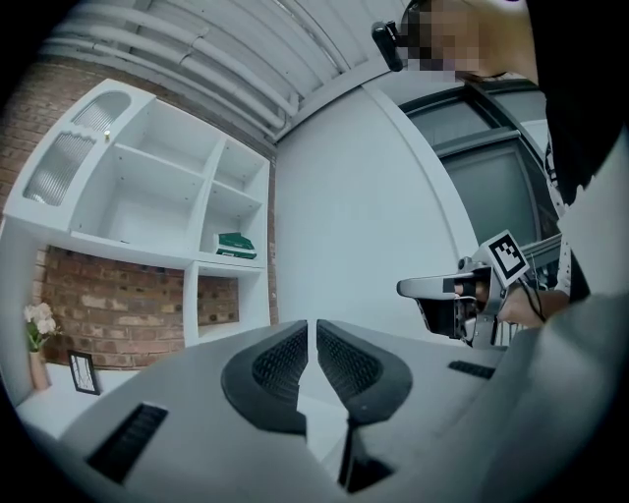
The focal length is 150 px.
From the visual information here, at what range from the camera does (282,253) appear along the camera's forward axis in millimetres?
1053

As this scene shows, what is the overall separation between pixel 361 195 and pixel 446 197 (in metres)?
0.420

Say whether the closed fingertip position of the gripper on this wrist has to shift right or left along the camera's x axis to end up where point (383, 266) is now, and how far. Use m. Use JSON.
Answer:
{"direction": "right", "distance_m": 0.307}

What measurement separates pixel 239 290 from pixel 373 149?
3.611 feet

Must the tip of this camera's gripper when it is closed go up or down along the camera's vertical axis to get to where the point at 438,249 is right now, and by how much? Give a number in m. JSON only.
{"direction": "up", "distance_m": 0.056}

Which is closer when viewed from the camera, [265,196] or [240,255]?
[240,255]

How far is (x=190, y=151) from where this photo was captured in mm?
574

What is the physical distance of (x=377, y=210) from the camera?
2.281ft

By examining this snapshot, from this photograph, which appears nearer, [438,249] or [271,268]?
[438,249]

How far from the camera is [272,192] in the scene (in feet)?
4.053

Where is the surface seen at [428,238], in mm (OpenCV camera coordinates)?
(486, -49, 539)

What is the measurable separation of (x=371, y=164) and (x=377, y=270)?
1.954ft

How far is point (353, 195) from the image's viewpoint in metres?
0.791

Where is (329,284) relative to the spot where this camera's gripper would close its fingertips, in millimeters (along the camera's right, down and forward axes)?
(74, 135, 678)

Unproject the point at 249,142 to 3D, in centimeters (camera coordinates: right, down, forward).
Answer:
(-59.4, -97.3, 111.4)

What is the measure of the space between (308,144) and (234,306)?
1.333 meters

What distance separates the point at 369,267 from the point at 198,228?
0.718 m

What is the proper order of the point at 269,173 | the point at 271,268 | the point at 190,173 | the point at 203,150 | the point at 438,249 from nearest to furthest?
the point at 190,173, the point at 438,249, the point at 203,150, the point at 271,268, the point at 269,173

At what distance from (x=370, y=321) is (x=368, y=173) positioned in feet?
2.553

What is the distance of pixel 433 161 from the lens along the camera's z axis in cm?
53.9

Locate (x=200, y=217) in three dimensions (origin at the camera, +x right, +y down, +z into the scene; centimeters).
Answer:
(-39.9, -11.2, 43.6)

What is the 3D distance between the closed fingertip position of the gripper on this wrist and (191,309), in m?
0.502

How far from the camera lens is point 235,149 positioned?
65.4 centimetres

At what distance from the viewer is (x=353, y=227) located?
763 mm

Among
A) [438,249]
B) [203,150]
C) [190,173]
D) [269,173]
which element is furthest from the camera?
[269,173]

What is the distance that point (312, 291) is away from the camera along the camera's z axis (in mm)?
849

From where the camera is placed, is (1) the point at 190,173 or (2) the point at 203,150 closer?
(1) the point at 190,173
